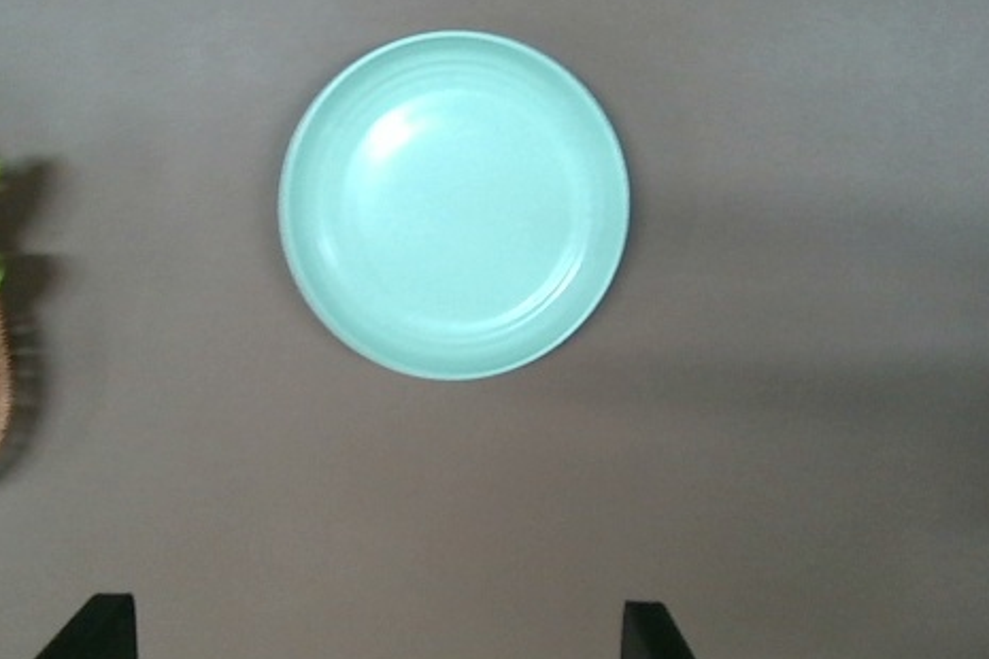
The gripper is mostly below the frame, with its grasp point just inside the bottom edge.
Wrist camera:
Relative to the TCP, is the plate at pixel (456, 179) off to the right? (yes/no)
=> yes
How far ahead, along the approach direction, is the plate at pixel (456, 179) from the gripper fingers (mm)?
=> 336
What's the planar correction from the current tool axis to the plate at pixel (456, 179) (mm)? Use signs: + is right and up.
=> (24, 126)
